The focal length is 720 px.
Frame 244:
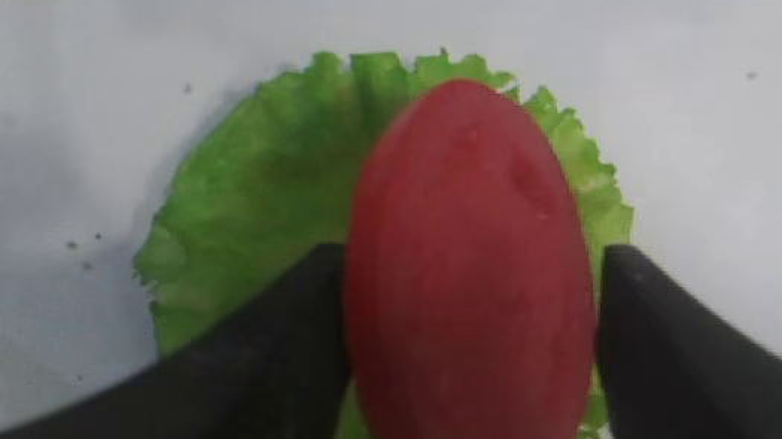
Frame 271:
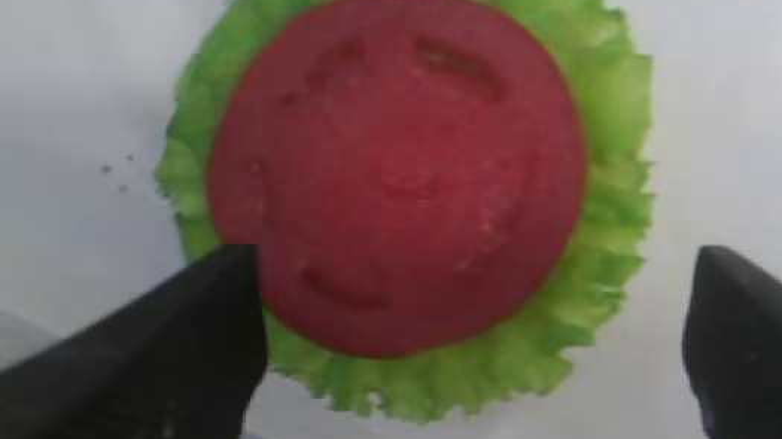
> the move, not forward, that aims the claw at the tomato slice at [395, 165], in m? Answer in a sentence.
0.018 metres to the left and 0.008 metres up should do it.
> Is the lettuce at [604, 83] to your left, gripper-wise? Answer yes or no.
No.
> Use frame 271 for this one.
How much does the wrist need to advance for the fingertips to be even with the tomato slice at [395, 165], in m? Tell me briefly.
0.040 metres from the fingertips.
